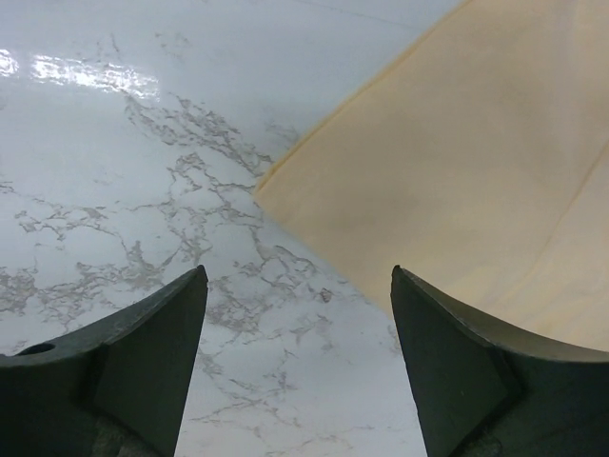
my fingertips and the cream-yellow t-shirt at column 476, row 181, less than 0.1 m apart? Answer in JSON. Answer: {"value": false}
